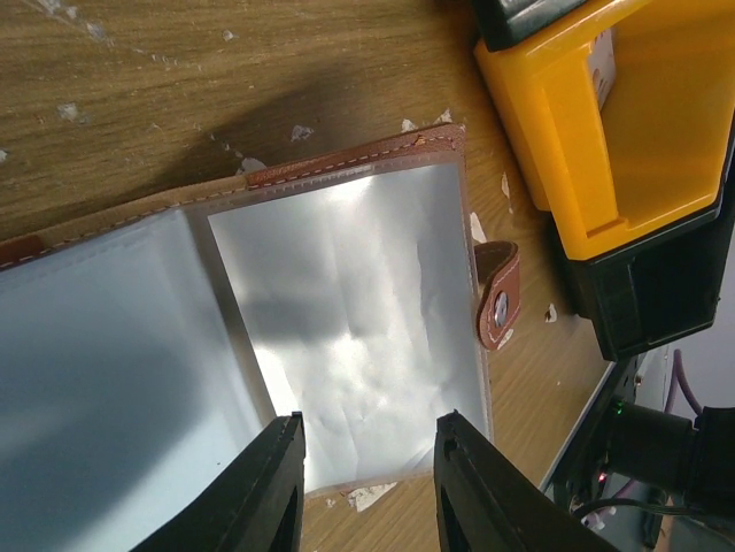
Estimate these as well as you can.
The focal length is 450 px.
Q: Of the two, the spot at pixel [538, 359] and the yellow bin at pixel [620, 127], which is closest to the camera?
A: the yellow bin at pixel [620, 127]
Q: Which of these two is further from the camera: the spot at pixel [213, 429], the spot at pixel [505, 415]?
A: the spot at pixel [505, 415]
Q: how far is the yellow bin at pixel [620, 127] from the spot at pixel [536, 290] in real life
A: approx. 3.9 in
